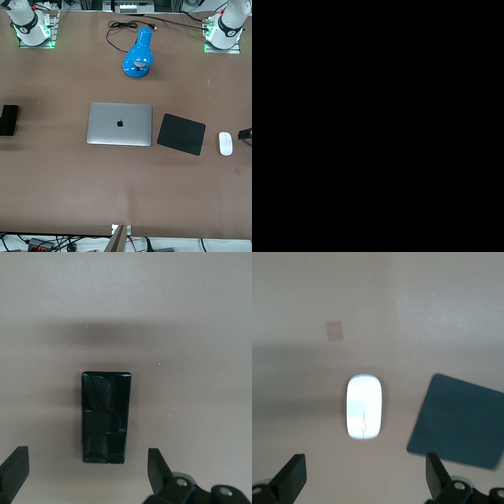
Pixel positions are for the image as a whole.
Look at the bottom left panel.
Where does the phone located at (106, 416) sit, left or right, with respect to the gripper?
Looks like right.
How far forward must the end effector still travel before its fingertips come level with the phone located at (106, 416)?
Roughly 14.3 cm ahead of the tips.
